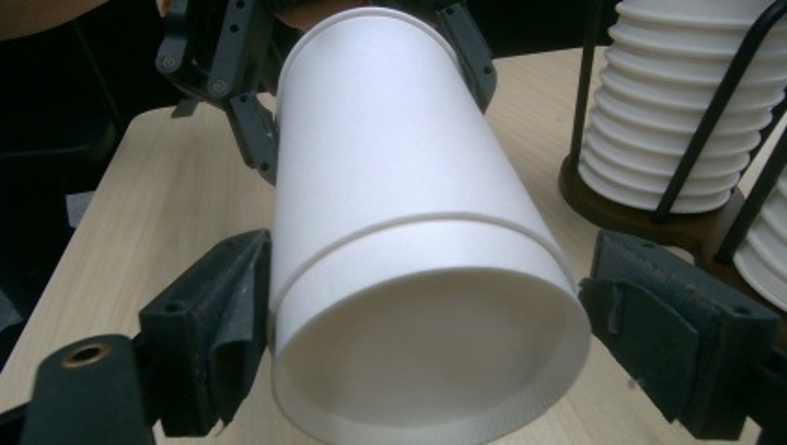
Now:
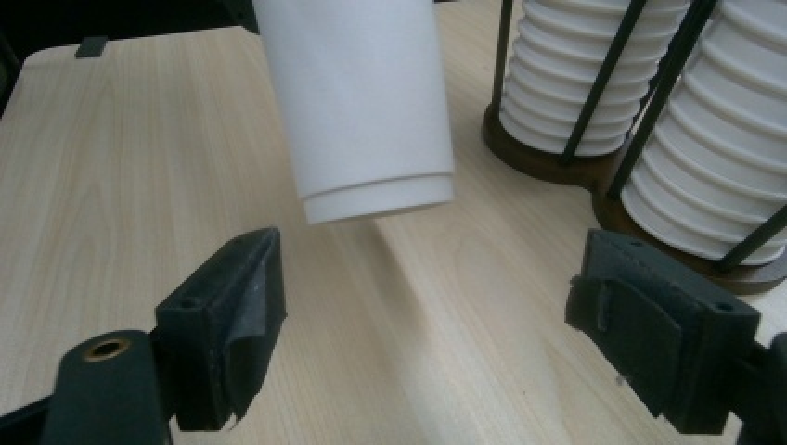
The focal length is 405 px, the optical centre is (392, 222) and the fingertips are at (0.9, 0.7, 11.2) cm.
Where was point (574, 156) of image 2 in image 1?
[670, 213]
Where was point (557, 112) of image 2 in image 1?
[649, 164]
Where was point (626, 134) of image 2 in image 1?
[732, 189]
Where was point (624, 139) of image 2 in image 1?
[730, 195]
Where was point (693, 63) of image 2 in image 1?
out of view
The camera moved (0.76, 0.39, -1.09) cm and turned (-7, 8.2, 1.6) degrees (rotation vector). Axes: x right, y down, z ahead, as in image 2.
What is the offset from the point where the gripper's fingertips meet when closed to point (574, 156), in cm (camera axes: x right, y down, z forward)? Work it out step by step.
Same point in image 1: (670, 213)
Lens distortion: small, but the point shifts too little to triangulate reliably
Depth ~ 26.3 cm
Right of the camera = (x - centre x) * depth / focal length = (574 - 392) * 26.3 / 405 = 11.8 cm
Down from the camera = (y - centre y) * depth / focal length = (156 - 222) * 26.3 / 405 = -4.3 cm
From the fingertips = (right, down, depth) - fingertips = (11.8, -4.3, 26.3) - (0.9, 0.7, 11.2) = (10.9, -5.0, 15.1) cm
Between the fingers? no
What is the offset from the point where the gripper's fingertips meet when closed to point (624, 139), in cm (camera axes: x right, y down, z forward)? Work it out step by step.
Same point in image 1: (730, 195)
Lens distortion: small
With the camera's turn undone = (730, 195) rotated by (7, -8.2, -1.6) degrees = (645, 142)
Shift in x = 645 - 624 = 21 px
Pixels from centre = 645 - 392 = 253 px
Depth = (focal length * move right - pixels from centre * move ahead) / shift = (405 * 0.76 - 253 * (-1.09)) / 21 = (307.8 - (-275.77)) / 21 = 583.57 / 21 = 27.8 cm
Right of the camera = (x - centre x) * depth / focal length = (624 - 392) * 27.8 / 405 = 15.9 cm
Down from the camera = (y - centre y) * depth / focal length = (139 - 222) * 27.8 / 405 = -5.7 cm
From the fingertips = (right, down, depth) - fingertips = (15.9, -5.7, 27.8) - (0.9, 0.7, 11.2) = (15.0, -6.4, 16.6) cm
Between the fingers? no
